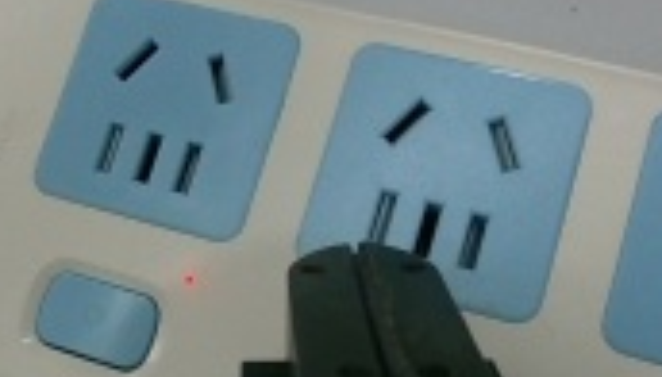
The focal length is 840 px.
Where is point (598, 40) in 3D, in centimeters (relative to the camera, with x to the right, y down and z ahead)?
(4.7, -2.6, 15.3)

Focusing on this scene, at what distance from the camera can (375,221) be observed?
117 millimetres

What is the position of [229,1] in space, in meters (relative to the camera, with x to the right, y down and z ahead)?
(-0.016, -0.028, 0.129)

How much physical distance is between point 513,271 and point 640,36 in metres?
0.063

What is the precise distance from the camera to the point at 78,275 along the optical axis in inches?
4.73

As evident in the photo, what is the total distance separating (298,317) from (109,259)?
46 mm

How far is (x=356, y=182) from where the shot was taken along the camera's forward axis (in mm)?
118

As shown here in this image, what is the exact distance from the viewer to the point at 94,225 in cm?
12.2

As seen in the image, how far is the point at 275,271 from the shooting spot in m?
0.117

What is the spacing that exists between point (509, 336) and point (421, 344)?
34 mm

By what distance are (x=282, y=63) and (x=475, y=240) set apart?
38mm

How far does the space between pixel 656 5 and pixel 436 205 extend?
0.218ft

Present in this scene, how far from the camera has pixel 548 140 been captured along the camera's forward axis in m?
0.117

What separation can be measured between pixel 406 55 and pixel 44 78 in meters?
0.056

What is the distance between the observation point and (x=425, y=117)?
12.0 centimetres

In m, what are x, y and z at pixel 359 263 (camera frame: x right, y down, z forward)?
(0.004, 0.010, 0.108)

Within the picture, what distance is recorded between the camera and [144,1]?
13.1 cm

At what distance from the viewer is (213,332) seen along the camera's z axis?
11.5 cm
